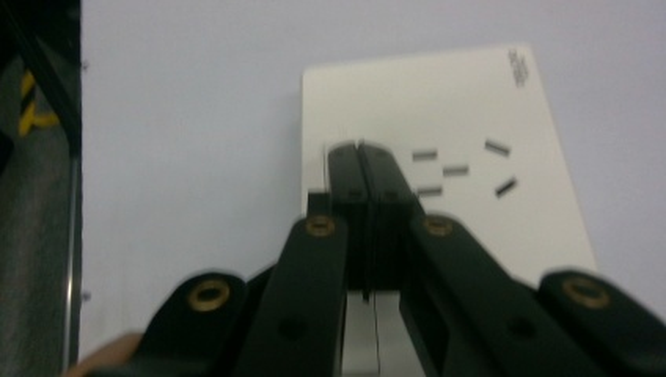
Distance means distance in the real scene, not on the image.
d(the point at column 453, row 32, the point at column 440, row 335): 14.0 cm
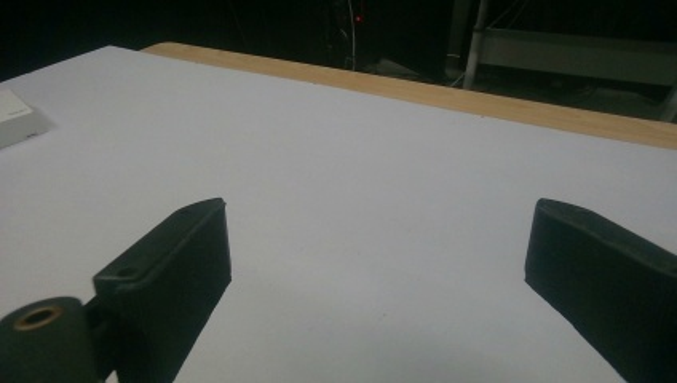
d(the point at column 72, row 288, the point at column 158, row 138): 17.4 cm
